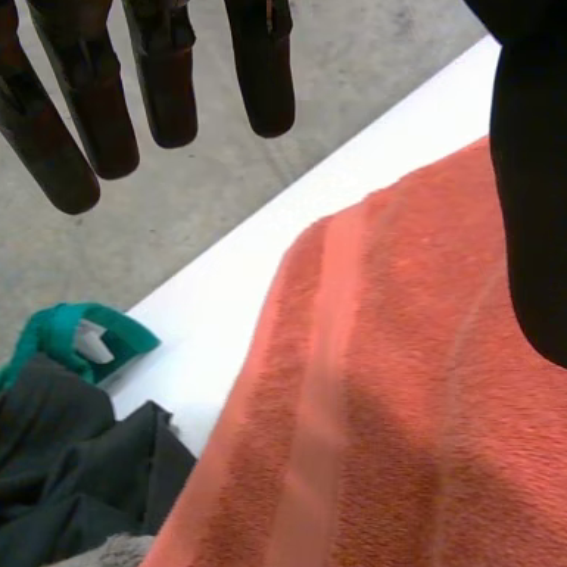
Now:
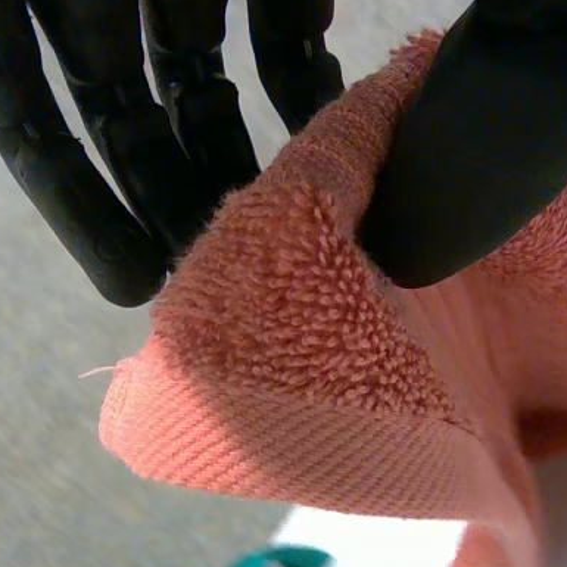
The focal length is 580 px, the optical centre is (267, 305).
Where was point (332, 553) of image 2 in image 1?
[167, 342]
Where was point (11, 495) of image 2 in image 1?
out of view
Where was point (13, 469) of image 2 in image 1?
out of view
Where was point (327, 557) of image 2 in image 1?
[160, 344]
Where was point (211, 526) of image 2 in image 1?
[44, 295]
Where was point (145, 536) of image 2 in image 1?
out of view
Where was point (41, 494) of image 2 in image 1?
out of view
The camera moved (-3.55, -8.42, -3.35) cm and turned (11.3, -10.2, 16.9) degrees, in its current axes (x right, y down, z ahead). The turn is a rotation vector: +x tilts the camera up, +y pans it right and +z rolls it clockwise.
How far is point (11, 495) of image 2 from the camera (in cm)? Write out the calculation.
Same point in image 1: out of view, so can't triangulate
Depth ≈ 56.7 cm
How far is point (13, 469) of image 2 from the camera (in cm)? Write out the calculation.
Same point in image 1: out of view, so can't triangulate
Depth ≈ 56.8 cm
